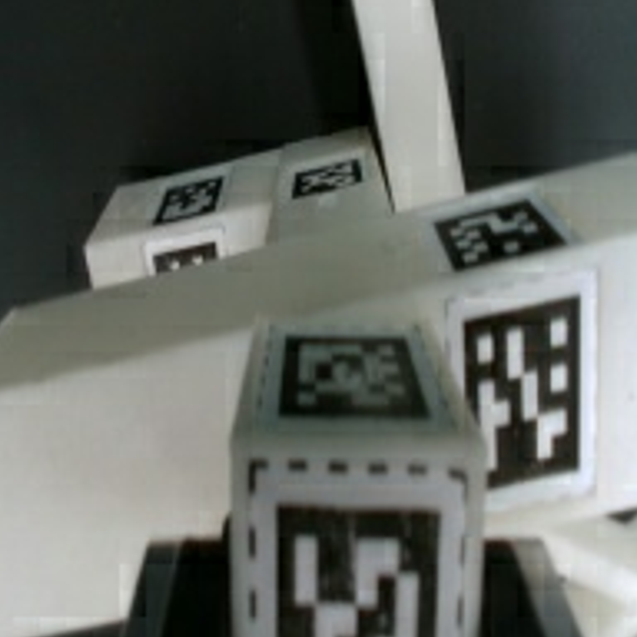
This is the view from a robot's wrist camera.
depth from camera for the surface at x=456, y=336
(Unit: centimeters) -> 9.8 cm
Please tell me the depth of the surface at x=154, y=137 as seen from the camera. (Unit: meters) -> 0.188 m
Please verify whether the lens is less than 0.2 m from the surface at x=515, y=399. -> Yes
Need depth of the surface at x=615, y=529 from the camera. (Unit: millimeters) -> 124 mm
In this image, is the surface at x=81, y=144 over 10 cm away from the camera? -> Yes
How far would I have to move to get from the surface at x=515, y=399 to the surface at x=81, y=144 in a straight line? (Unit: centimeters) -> 15.8 cm
